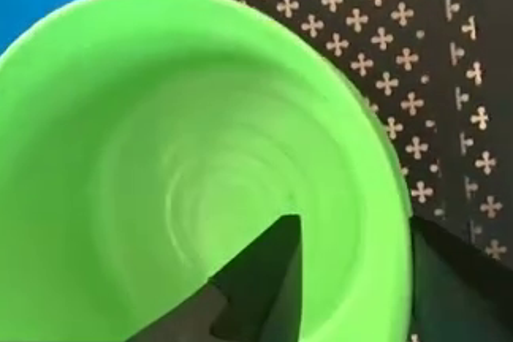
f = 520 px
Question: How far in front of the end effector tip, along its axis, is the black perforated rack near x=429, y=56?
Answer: Around 93 millimeters forward.

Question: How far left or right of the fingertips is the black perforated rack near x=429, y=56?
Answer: For the black perforated rack near x=429, y=56: 32 millimeters to the right.

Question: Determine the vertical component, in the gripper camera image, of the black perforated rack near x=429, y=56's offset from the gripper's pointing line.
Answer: Offset is 25 millimeters up.

